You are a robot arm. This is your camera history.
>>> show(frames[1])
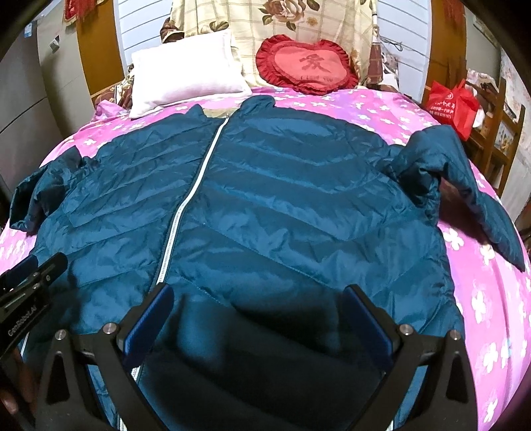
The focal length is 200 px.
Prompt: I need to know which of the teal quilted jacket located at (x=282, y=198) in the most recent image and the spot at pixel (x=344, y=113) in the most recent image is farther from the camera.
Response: spot at pixel (x=344, y=113) in the most recent image

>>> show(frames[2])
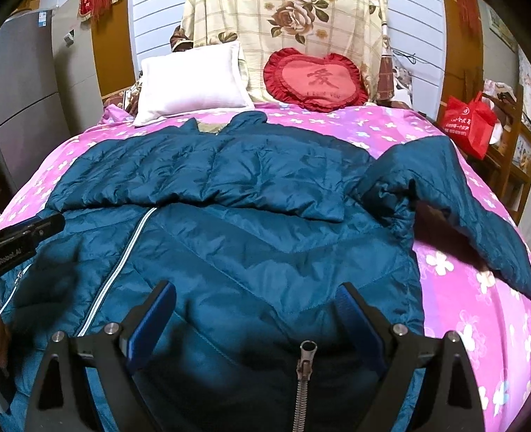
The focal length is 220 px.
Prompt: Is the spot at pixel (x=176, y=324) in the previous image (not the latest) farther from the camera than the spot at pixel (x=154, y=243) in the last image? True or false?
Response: false

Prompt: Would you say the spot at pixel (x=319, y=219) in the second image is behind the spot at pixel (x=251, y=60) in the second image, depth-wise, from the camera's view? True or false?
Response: false

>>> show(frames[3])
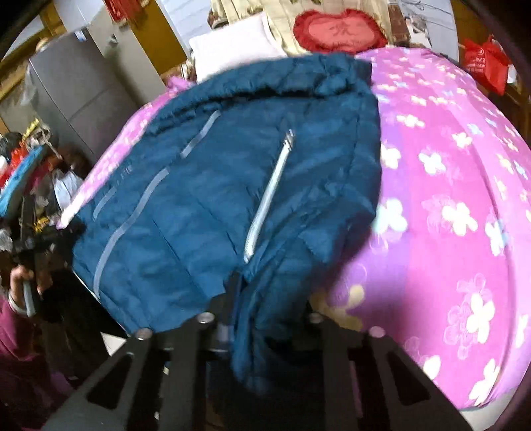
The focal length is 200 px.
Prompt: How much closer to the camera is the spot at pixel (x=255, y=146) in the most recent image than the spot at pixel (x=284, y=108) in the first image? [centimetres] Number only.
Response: 11.4

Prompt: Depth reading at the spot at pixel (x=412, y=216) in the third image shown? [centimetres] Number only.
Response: 13.6

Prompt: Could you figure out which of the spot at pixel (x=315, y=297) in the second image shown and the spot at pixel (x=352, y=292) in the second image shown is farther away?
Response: spot at pixel (x=315, y=297) in the second image shown

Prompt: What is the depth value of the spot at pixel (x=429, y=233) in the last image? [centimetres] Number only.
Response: 12.3

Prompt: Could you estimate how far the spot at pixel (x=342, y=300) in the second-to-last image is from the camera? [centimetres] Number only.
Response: 10.4

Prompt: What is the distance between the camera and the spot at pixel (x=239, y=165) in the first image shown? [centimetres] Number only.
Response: 24.3

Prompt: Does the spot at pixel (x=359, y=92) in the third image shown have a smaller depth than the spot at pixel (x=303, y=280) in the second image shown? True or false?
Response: false

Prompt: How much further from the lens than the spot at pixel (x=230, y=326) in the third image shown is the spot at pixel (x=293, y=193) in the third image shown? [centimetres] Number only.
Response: 7.3

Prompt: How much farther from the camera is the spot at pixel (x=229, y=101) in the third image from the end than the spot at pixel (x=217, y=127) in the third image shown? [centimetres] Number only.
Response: 20.4

